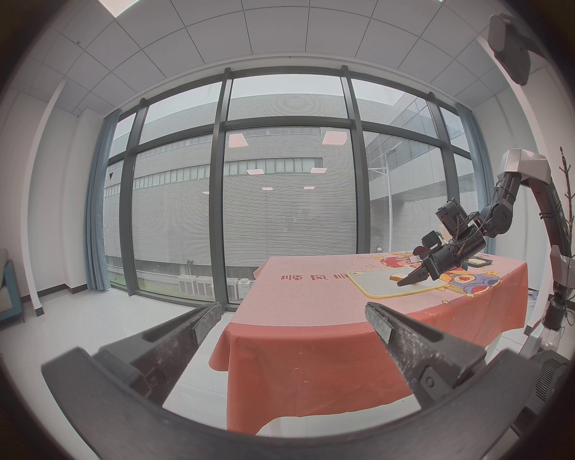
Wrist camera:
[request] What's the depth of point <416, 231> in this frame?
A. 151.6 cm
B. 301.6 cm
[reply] A
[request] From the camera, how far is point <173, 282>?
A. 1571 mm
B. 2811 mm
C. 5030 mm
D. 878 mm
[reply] A
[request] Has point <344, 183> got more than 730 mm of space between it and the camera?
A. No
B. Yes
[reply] B
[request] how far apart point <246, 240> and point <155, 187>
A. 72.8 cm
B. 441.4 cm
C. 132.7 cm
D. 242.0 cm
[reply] C
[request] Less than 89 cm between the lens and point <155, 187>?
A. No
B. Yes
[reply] A
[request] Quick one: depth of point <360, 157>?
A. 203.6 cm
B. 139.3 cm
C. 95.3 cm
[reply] B
